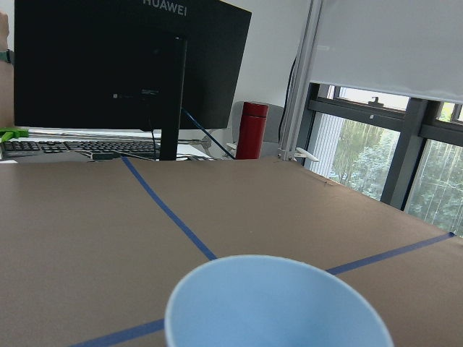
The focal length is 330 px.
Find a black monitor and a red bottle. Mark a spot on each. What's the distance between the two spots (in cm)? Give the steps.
Black monitor: at (98, 65), depth: about 64.2 cm
Red bottle: at (253, 116), depth: about 79.9 cm
Offset across the image: about 31.7 cm
Depth offset = 79.9 - 64.2 = 15.7 cm
Total distance = sqrt(offset across the image^2 + depth offset^2) = sqrt(31.7^2 + 15.7^2) = 35.4 cm
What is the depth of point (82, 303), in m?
0.256
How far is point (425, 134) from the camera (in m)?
1.811
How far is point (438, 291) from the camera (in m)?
0.353
